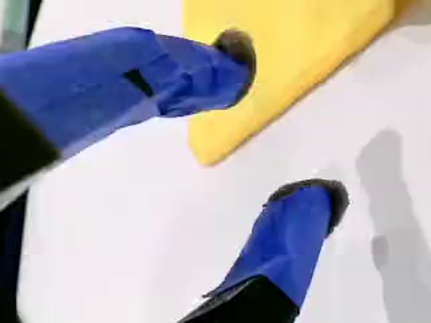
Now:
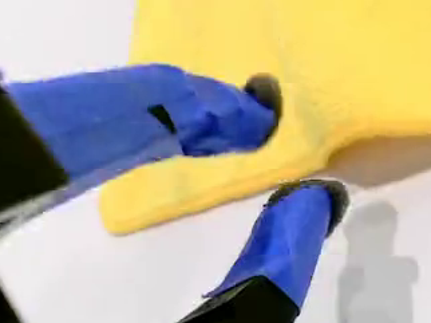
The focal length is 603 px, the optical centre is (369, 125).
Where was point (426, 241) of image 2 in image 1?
out of view
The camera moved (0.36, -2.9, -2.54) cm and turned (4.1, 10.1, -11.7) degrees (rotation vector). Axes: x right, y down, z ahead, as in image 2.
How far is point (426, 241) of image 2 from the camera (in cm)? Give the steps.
In image 1: out of view, so can't triangulate
Estimated depth ≈ 16.4 cm
